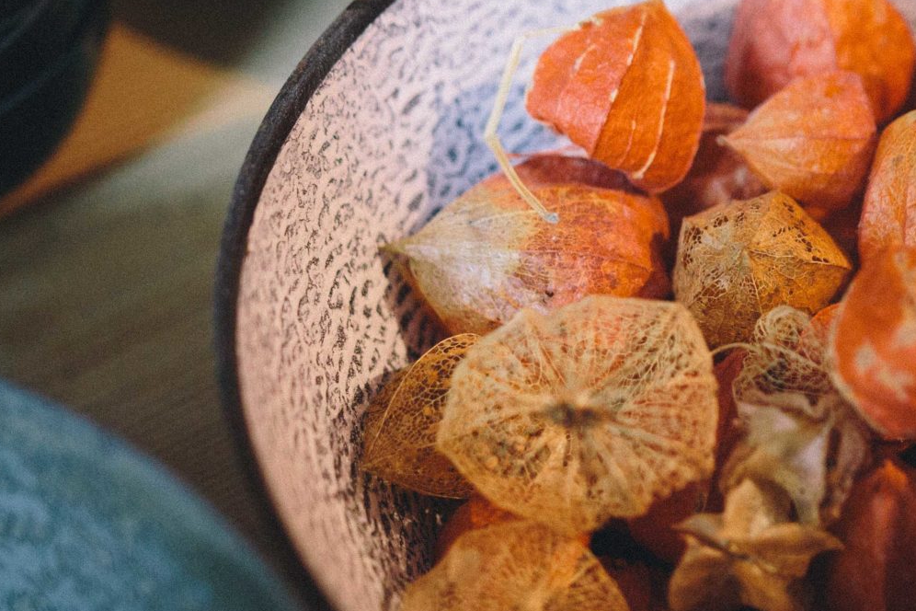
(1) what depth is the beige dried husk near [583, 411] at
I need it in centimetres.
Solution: 27.4
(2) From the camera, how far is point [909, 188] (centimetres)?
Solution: 29.6
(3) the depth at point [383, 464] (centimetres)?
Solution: 28.8
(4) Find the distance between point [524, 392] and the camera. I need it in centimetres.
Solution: 27.5
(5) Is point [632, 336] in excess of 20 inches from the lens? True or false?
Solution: False
